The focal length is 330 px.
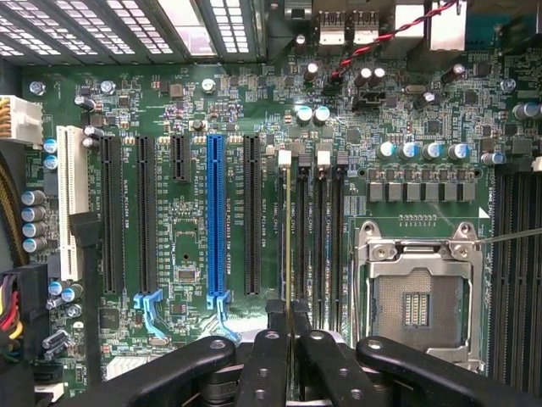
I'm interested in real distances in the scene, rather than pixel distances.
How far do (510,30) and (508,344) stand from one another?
17.8 centimetres

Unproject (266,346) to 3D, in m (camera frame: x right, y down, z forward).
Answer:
(-0.001, 0.042, 0.101)

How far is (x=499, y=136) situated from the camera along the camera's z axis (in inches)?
7.48

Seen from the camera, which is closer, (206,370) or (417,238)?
(206,370)

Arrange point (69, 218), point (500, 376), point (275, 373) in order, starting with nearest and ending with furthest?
point (275, 373), point (69, 218), point (500, 376)

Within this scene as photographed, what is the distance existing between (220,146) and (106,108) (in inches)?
2.89

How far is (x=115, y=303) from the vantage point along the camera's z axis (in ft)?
0.655

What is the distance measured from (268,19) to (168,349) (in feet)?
0.641

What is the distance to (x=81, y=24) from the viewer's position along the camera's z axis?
5.78 inches

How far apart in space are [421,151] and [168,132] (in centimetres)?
14.7

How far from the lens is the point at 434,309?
19.3 centimetres

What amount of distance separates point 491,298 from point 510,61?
0.451 feet

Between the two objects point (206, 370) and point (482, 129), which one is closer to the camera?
point (206, 370)

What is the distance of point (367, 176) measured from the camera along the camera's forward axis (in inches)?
7.59

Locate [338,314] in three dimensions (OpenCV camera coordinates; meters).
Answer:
(0.040, 0.062, 0.195)

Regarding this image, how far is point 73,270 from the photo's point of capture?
7.26 inches

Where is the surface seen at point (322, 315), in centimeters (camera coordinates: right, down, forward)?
(3.0, 6.3, 19.4)

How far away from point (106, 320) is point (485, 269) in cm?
22.8

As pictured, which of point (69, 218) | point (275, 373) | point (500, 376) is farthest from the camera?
point (500, 376)

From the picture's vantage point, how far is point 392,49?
17.6 cm

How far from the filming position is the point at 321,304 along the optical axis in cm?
19.5

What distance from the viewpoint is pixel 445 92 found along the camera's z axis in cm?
19.0
